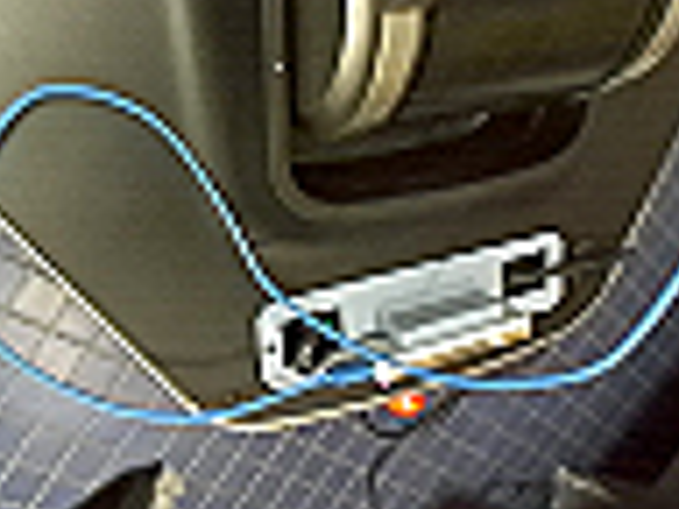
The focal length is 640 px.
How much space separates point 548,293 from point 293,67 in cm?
25.5

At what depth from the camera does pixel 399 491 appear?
102.5 centimetres

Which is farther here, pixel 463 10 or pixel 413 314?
pixel 413 314

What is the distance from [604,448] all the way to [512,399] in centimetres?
31.9

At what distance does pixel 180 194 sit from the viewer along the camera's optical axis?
0.308 metres

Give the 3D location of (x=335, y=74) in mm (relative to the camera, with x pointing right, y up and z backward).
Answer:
(-2, 73, -260)

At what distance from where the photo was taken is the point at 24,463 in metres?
0.666

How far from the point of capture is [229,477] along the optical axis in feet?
2.749

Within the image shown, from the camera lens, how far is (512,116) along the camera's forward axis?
0.426m

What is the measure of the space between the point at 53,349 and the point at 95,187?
0.418m

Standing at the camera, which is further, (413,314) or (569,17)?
(413,314)

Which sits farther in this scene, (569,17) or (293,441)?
(293,441)

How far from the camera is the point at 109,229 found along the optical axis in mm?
295

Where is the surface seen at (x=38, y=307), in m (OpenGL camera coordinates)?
(-0.307, -0.055, -0.612)

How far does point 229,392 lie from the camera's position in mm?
352

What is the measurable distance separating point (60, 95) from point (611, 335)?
3.506 feet

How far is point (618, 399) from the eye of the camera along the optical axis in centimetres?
122.8
